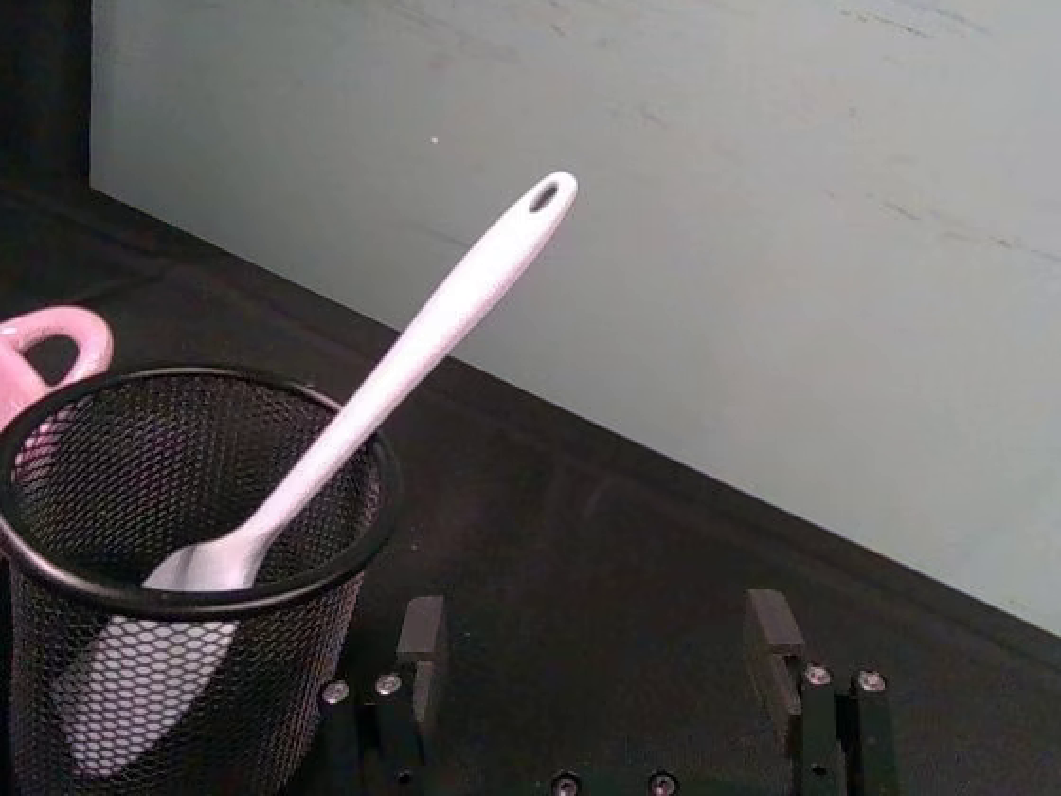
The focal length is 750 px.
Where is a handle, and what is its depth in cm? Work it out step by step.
Location: (497, 260)
Edges: (254, 538), (571, 176)
Size in pixels = sqrt((571 - 254)^2 + (538 - 176)^2) = 481 px
Actual size ≈ 12.9 cm
Distance = focal length * actual size / size in pixels = 750 * 12.9 / 481 = 20.1 cm
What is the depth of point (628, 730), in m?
0.28
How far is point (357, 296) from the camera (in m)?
0.82
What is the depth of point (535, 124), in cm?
69.4
